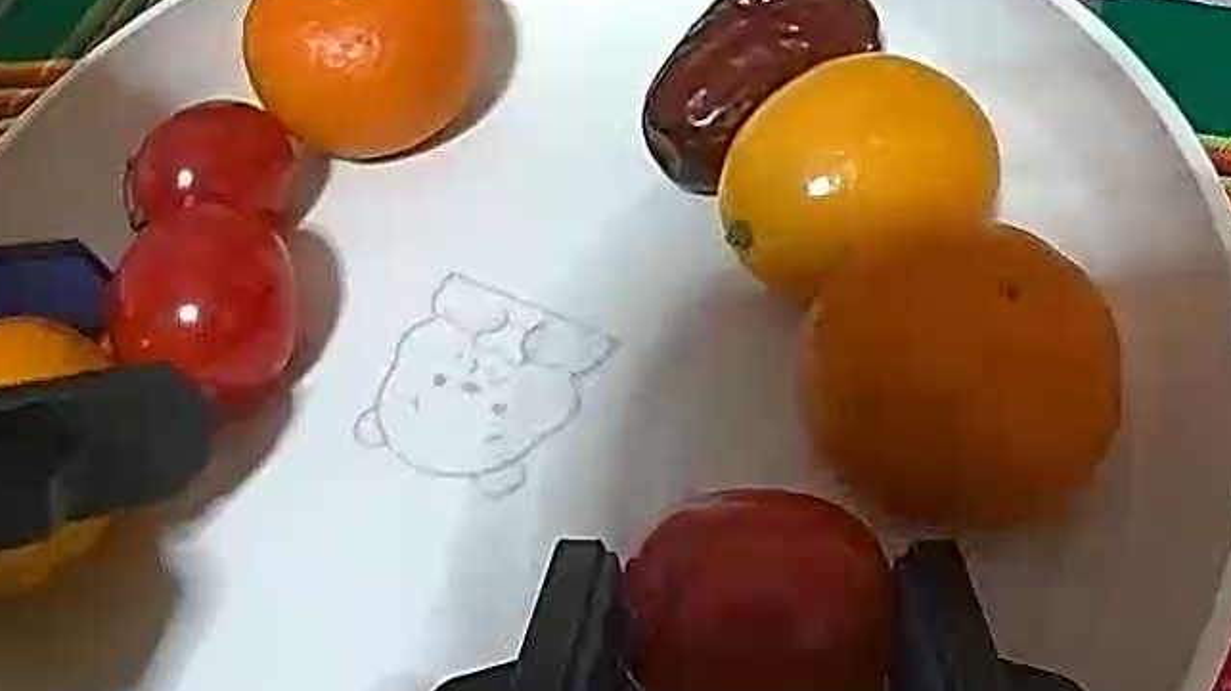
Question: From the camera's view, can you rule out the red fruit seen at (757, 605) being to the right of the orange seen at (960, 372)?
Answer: yes

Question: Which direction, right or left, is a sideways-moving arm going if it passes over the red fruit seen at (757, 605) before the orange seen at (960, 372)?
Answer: right

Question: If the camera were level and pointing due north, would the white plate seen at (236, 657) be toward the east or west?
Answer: west

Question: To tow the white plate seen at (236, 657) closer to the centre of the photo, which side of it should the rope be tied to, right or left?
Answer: right

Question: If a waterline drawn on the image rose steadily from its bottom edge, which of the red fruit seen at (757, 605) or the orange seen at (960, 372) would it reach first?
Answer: the red fruit

